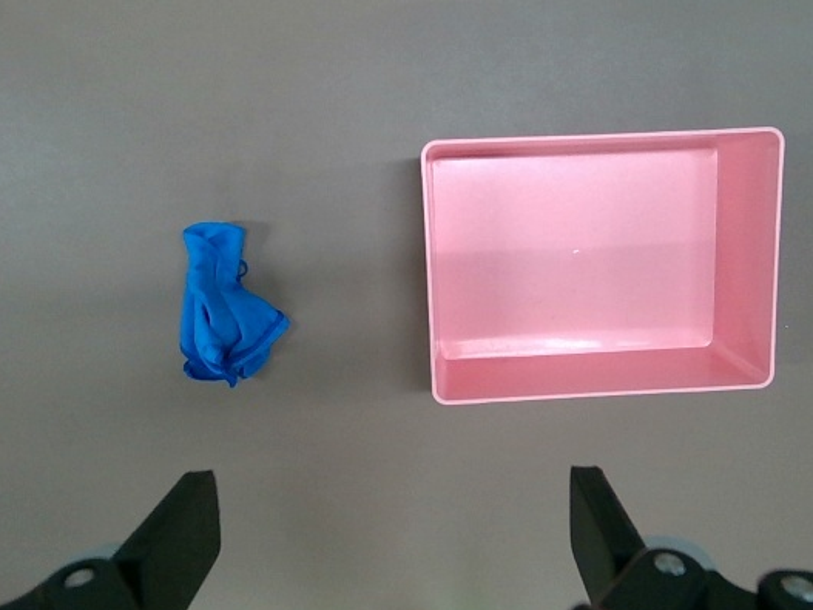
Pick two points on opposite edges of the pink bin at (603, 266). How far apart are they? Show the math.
Physical size ~ 32.7 cm
Edge pixels: (428, 273), (776, 258)
Size in the image = sqrt((776 - 428)**2 + (273 - 258)**2) = 348 px
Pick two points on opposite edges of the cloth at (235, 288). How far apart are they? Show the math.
Physical size ~ 16.3 cm
Edge pixels: (235, 226), (235, 385)
Size in the image = 385 - 226 = 159 px
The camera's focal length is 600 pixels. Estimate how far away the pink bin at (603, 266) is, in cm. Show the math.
Distance from the camera = focal length * physical size / size in the image = 600 * 32.7 / 348 = 56.4 cm
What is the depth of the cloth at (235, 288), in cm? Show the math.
Distance from the camera = focal length * physical size / size in the image = 600 * 16.3 / 159 = 61.5 cm
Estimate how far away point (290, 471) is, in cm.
65.7
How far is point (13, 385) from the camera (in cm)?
63.9
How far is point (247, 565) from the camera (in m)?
0.673
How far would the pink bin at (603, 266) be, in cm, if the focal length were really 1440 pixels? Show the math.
Distance from the camera = focal length * physical size / size in the image = 1440 * 32.7 / 348 = 135.3 cm
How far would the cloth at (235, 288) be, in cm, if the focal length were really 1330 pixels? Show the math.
Distance from the camera = focal length * physical size / size in the image = 1330 * 16.3 / 159 = 136.3 cm
